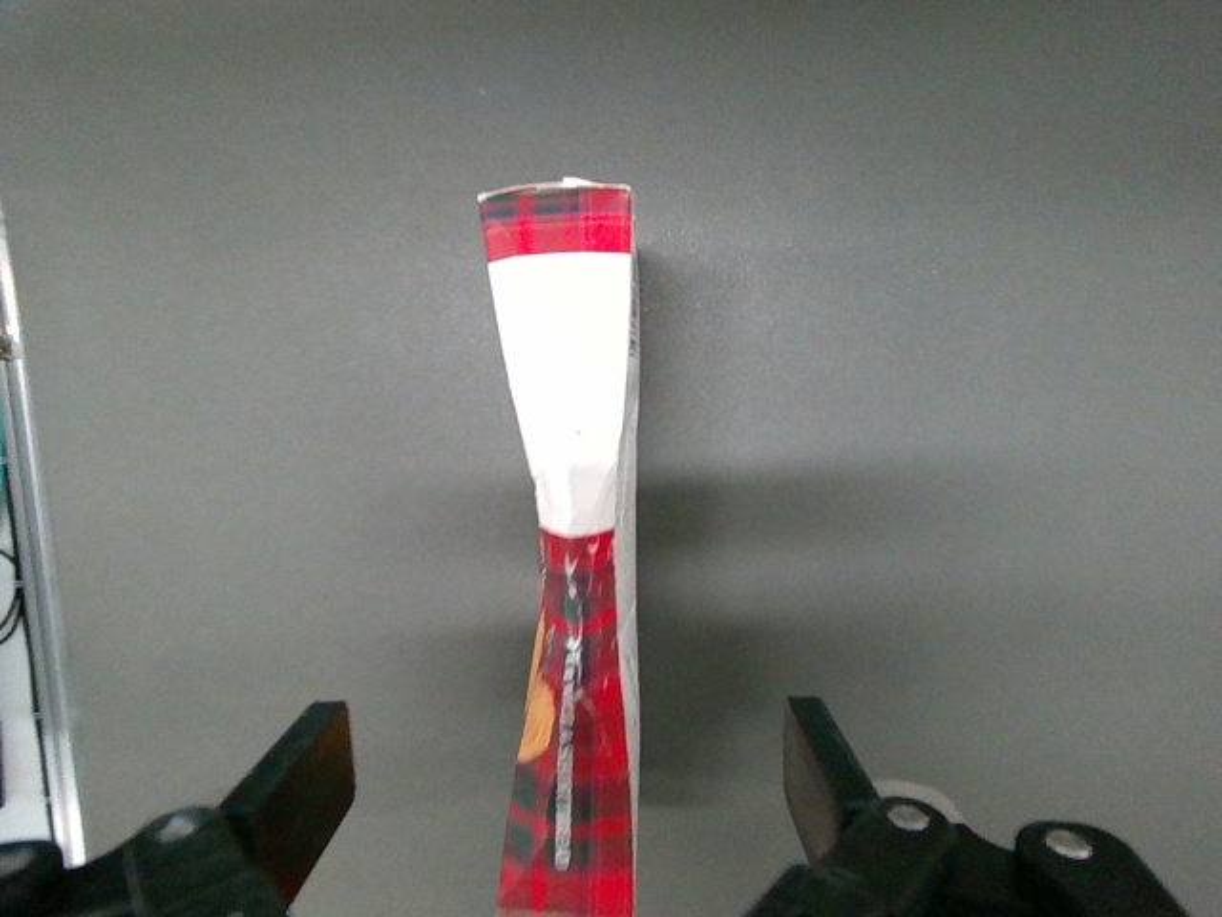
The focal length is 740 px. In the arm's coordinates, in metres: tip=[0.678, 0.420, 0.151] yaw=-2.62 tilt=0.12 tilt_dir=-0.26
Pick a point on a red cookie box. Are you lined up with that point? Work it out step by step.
Red cookie box: at (568, 575)
Where the gripper would land: (583, 648)
Offset right in the image ≈ -0.004 m
Offset up in the image ≈ 0.019 m
Image right, in the arm's axes = (cos(yaw), sin(yaw)) = (cos(-2.62), sin(-2.62)) = (-0.867, -0.498)
Image up, in the arm's axes = (-sin(yaw), cos(yaw)) = (0.498, -0.867)
Move = offset right * image right + offset up * image up = -0.004 * (-0.867, -0.498) + 0.019 * (0.498, -0.867) = (0.013, -0.014) m
Target = tip + move = (0.678, 0.420) + (0.013, -0.014) = (0.691, 0.406) m
Length of the move = sqrt(0.013^2 + (-0.014)^2) = 0.019 m
Lined up (within 0.02 m)? 0.019 < 0.02, so yes
